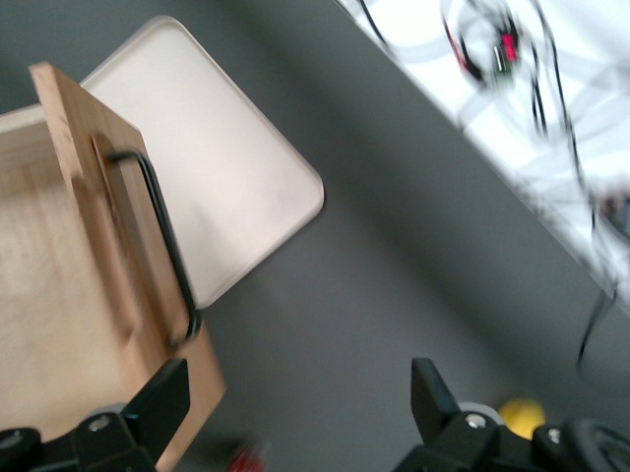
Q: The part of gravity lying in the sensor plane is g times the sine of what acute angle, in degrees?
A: 2 deg
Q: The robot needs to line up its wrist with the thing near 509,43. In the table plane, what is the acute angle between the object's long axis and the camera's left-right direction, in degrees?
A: 77 deg
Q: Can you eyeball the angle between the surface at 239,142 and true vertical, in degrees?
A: 89 deg
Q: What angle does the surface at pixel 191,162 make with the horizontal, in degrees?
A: 0 deg
